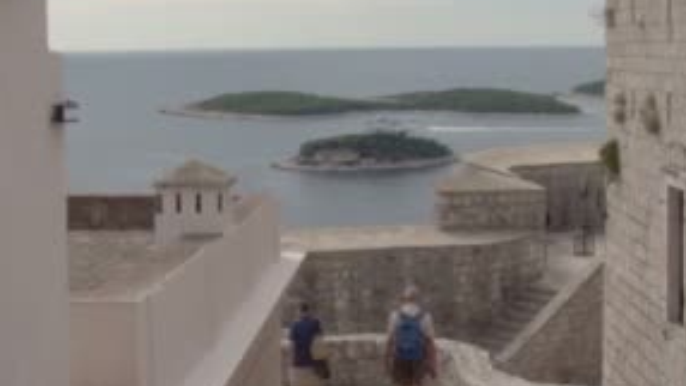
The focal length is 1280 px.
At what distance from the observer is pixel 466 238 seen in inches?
1011

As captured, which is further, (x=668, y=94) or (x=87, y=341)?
(x=668, y=94)

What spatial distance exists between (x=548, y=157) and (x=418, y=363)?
69.8ft

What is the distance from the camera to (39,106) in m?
7.09

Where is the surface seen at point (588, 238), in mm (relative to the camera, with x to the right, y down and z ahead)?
(5598, 1030, 29367)

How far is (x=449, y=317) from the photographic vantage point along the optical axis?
2507cm

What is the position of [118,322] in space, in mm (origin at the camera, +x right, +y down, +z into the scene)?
(-1448, 833, 8347)

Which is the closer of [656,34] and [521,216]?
[656,34]

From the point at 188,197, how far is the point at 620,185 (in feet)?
16.6

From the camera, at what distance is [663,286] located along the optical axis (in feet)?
42.5

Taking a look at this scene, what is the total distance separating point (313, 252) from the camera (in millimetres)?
24420

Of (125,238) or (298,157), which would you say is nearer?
(125,238)

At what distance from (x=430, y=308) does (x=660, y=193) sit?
12.1 metres

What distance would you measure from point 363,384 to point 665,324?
24.8 ft

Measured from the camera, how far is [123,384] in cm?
843

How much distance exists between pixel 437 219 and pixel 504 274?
7.26 ft

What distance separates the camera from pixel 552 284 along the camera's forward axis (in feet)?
83.6

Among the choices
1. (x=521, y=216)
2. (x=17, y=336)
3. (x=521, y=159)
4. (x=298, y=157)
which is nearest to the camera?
(x=17, y=336)

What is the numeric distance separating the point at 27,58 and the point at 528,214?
798 inches

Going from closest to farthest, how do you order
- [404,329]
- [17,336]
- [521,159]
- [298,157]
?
[17,336] < [404,329] < [521,159] < [298,157]

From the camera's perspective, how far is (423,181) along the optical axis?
2610 inches

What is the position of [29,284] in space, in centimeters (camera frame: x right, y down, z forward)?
(-166, 48, 684)

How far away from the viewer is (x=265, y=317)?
43.1 ft
